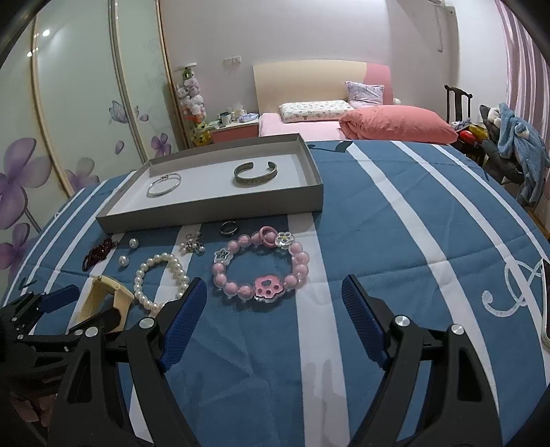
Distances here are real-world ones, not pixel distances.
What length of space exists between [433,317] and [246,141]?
382 millimetres

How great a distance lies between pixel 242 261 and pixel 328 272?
0.077 m

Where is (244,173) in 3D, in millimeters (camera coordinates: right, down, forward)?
(-48, -78, 325)

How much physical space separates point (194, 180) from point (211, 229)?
5.76 inches

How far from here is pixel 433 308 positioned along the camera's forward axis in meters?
0.125

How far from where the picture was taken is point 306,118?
157.1 centimetres

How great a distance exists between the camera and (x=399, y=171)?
0.291 meters

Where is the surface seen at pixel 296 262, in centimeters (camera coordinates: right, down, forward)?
(1.9, 3.4, 17.9)

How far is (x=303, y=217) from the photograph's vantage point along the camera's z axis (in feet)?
0.751

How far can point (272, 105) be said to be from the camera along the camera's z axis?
6.089ft

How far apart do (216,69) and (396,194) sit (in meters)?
2.162

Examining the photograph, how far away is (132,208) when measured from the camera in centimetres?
29.6

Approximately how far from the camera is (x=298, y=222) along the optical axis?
223 millimetres

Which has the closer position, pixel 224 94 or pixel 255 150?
pixel 255 150

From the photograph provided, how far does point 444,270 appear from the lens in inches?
5.84

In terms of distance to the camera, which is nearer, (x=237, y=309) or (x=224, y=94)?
(x=237, y=309)

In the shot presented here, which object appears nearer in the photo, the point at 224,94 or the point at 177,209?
the point at 177,209

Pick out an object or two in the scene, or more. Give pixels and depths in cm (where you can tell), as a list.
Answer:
- wide metal cuff (255,174): 31.7 cm
- pink bead bracelet (261,271)
- grey tray (206,209): 22.5 cm
- yellow watch (101,297): 14.9 cm
- thin silver bangle (163,185)
- small charm (193,245): 20.8 cm
